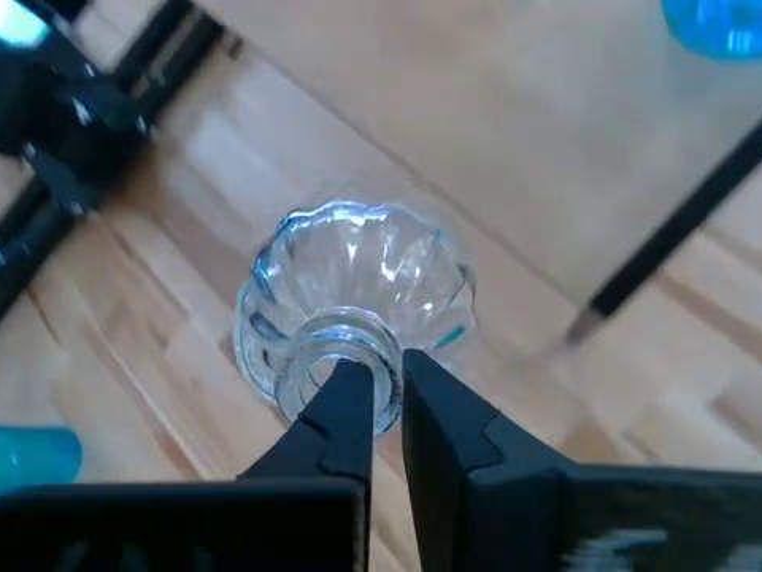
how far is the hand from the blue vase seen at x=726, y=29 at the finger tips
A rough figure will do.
0.22 m.
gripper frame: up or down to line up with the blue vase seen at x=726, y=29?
Up.
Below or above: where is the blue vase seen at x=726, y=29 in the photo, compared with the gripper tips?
Above.
